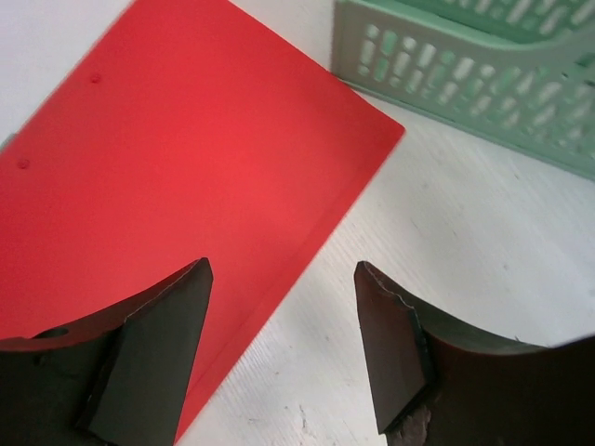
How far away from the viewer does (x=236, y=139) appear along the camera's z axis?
0.915 ft

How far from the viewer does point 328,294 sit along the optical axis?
26.6 centimetres

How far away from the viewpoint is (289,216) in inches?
10.74

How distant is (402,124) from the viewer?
28.1 cm

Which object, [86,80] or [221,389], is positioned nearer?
[221,389]

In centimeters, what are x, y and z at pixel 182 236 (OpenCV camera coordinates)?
(-8.6, 0.6, 27.2)

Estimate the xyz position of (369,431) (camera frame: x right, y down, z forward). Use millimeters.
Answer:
(50, 141, 251)

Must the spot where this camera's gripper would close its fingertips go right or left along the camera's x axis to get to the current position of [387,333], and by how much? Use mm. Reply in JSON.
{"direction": "right", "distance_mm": 31}

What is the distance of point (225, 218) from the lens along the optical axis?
273 mm

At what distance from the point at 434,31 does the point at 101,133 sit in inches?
9.64

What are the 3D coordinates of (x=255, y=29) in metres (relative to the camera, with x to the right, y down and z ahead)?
(-0.034, -0.157, 0.285)

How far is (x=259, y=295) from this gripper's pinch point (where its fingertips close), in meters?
0.124

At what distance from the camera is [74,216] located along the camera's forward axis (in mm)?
274

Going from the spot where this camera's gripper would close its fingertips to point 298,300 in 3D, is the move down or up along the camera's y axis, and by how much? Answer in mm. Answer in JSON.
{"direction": "down", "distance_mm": 36}

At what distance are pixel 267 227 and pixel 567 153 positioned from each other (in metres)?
0.221

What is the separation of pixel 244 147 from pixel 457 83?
15.4 centimetres

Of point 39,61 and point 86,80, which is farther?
point 39,61

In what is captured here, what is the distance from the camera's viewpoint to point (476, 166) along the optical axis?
27.3cm

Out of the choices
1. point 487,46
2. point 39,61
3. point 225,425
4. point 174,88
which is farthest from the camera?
point 39,61

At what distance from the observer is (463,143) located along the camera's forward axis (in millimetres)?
276

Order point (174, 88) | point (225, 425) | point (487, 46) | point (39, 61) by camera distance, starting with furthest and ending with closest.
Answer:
point (39, 61) → point (174, 88) → point (225, 425) → point (487, 46)

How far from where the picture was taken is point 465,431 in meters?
0.061

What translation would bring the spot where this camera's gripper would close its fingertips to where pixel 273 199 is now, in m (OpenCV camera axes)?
(-0.012, -0.038, 0.125)

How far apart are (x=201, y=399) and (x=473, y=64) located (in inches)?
11.13

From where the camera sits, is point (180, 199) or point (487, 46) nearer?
point (487, 46)

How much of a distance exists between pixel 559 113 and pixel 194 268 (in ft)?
0.768

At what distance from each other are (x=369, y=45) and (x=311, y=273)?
161 millimetres
